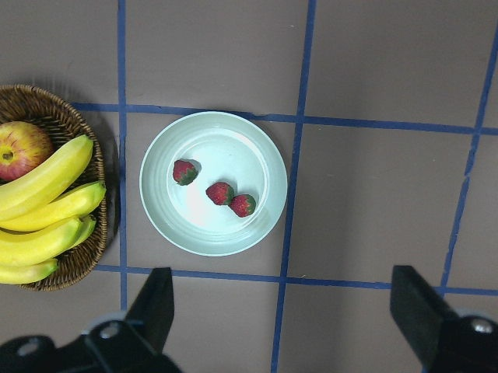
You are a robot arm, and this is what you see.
(1) How far from the tips of my gripper is the plate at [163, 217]?
Solution: I estimate 14.6 inches.
